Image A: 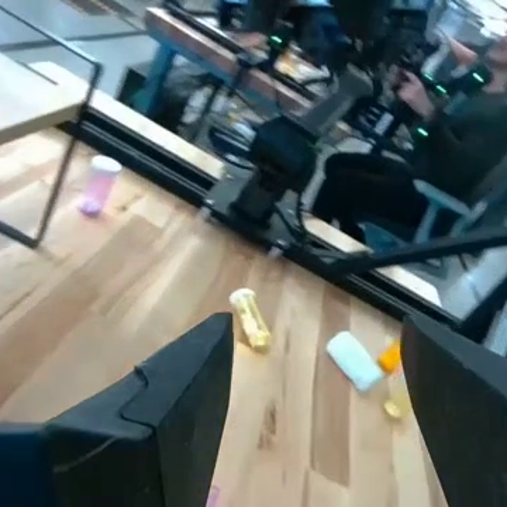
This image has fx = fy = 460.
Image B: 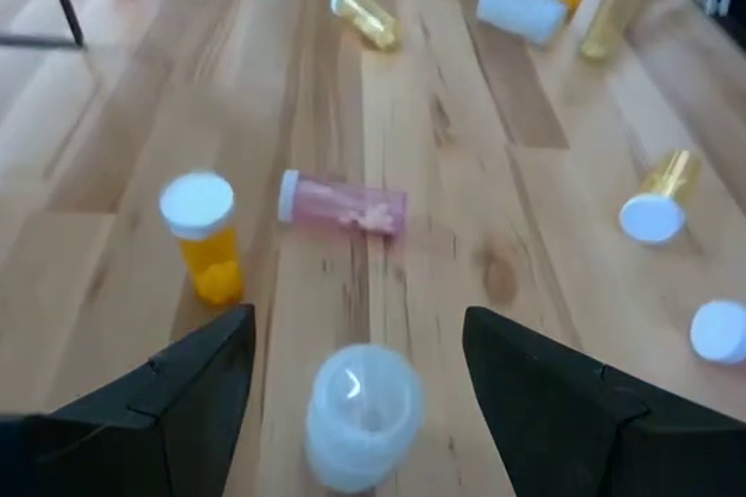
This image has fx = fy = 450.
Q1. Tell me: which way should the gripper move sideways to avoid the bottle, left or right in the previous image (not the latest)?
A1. right

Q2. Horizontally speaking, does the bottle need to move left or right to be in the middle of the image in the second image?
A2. right

